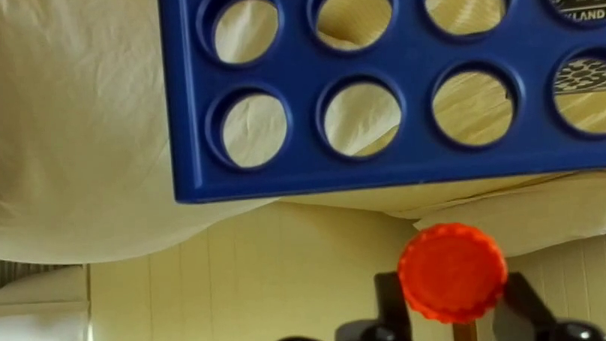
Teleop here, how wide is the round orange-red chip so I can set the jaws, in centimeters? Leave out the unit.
3.1
